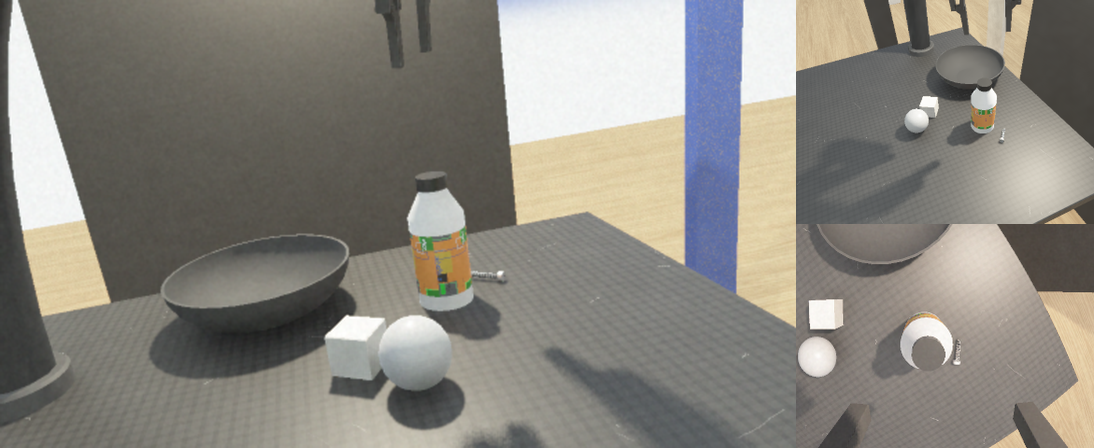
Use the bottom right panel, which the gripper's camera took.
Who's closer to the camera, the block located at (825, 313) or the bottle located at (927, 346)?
the bottle

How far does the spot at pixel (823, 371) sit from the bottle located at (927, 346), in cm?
around 16.9 cm

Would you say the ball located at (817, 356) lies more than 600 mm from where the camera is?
nope

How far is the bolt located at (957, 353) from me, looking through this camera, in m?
around 0.334 m

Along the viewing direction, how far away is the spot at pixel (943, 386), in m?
around 0.349 m

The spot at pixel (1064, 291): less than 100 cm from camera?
yep

